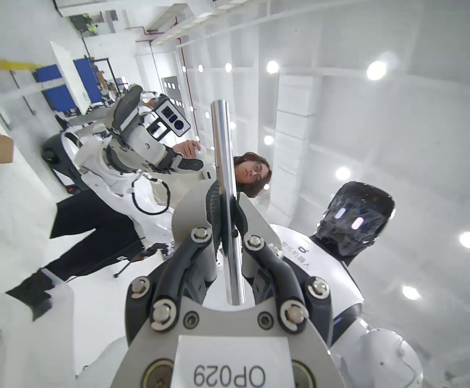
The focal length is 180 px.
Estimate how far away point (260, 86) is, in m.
4.192
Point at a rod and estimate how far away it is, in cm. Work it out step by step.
Pixel: (224, 177)
Endpoints: (219, 99), (237, 305)
Size in pixels = sqrt((237 - 219)**2 + (305 - 99)**2) = 207 px
Real size ~ 14.8 cm
Distance from the camera = focal length * real size / size in pixels = 180 * 14.8 / 207 = 12.9 cm
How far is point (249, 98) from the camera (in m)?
4.632
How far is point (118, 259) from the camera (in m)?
0.838
